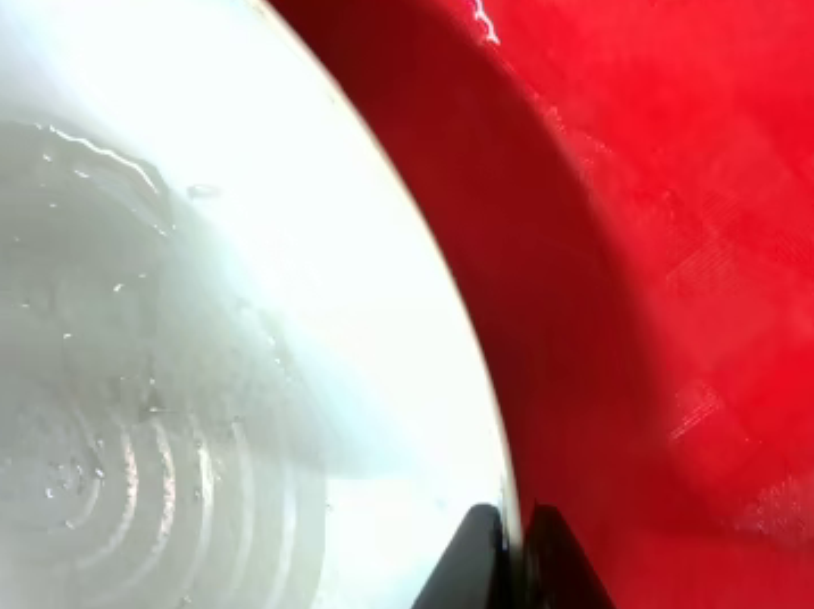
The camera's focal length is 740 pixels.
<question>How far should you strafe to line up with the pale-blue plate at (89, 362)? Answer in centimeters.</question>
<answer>6.4 centimeters to the left.</answer>
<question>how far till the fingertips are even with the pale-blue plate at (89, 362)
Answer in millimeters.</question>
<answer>23 millimeters.</answer>
